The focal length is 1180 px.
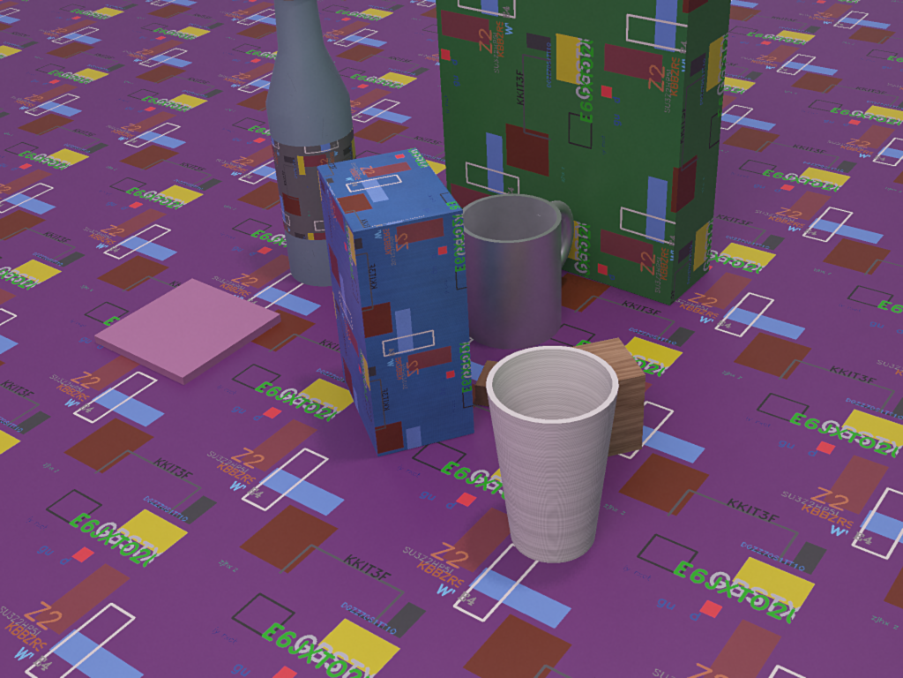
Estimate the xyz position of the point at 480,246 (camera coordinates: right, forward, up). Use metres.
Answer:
(0.019, 0.772, 0.060)

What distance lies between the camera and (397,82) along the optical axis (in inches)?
48.36

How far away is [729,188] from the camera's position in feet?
3.250

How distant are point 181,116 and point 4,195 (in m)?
0.205

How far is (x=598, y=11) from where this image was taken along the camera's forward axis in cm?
76.5

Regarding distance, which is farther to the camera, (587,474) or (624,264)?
(624,264)

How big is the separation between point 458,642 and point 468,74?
1.431ft

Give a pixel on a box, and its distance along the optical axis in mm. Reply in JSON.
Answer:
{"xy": [399, 297], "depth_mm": 663}

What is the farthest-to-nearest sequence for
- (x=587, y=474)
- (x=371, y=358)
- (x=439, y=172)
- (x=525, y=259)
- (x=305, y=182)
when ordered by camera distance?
(x=439, y=172)
(x=305, y=182)
(x=525, y=259)
(x=371, y=358)
(x=587, y=474)

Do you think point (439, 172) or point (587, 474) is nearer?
point (587, 474)

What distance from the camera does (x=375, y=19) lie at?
1.398 metres

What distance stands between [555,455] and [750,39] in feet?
2.755

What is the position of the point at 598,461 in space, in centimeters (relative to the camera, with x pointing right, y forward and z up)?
(7.5, 60.1, -6.2)

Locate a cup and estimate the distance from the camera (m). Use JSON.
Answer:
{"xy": [552, 450], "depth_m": 0.583}

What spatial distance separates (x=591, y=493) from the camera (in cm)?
61.3

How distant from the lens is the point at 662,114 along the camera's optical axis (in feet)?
2.529

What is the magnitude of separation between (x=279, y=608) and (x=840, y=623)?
0.288 m

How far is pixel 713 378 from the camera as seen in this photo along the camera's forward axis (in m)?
0.769

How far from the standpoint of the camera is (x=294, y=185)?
848 mm
